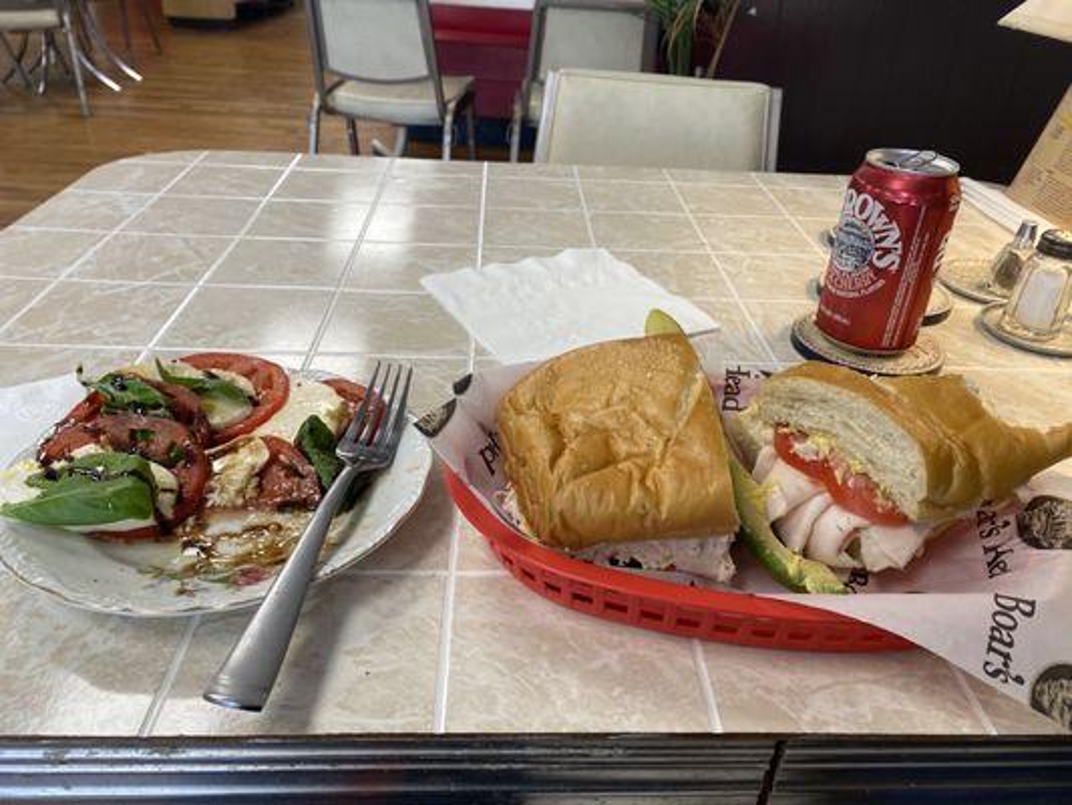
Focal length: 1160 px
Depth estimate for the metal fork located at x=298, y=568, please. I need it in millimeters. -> about 518mm
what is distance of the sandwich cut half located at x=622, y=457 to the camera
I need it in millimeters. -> about 554mm
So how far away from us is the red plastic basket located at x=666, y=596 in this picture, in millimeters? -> about 519mm
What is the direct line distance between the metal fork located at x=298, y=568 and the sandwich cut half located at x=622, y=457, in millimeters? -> about 158mm
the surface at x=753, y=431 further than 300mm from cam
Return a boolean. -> true
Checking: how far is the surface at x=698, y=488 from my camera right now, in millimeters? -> about 531mm
